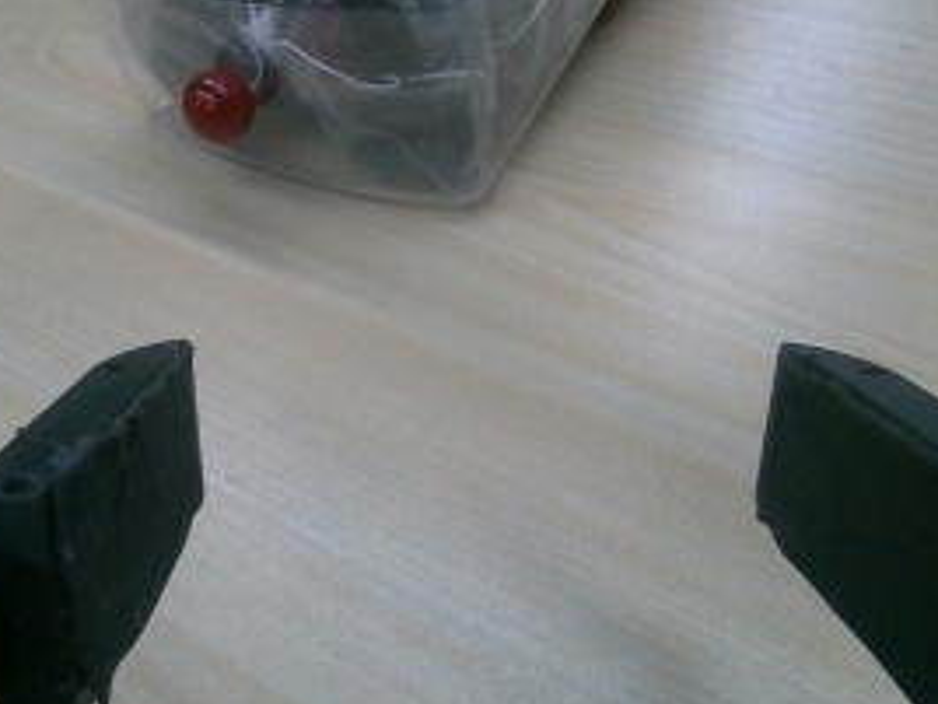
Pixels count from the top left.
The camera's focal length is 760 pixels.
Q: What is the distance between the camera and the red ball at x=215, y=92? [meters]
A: 0.180 m
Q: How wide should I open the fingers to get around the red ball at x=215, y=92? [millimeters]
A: 16 mm
